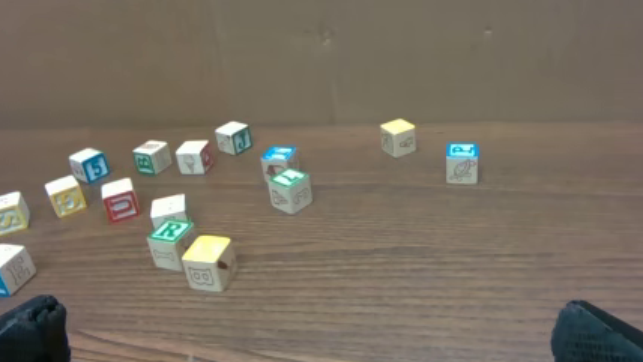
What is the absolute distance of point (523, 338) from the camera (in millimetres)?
315

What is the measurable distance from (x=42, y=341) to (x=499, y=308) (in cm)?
30.9

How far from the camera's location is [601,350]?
82mm

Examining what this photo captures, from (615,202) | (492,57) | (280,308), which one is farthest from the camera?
(492,57)

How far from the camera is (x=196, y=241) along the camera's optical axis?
0.42 meters

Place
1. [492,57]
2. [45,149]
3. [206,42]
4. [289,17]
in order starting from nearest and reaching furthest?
[492,57] < [289,17] < [206,42] < [45,149]

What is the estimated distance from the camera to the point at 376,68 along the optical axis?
23.62 inches

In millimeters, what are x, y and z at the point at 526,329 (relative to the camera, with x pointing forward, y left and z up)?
(321, -132, -96)

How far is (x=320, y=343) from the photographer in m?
0.33

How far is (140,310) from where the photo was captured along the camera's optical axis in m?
0.38

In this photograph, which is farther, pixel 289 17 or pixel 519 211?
pixel 289 17

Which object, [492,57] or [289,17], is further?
[289,17]

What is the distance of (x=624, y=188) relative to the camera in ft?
1.45

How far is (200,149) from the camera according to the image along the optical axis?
1.825 ft

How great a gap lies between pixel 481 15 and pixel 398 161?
0.19 meters

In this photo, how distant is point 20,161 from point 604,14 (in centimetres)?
75.4

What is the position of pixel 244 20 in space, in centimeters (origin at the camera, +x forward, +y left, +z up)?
(61.5, 10.0, 20.7)

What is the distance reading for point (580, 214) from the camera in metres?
0.42

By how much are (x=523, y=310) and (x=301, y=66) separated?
1.343 ft

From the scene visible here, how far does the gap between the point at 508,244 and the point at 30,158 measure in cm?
62.8

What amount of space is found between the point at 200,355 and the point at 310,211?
178mm

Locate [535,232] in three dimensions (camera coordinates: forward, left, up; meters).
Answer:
(0.405, -0.177, -0.042)

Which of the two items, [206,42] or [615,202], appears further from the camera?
[206,42]
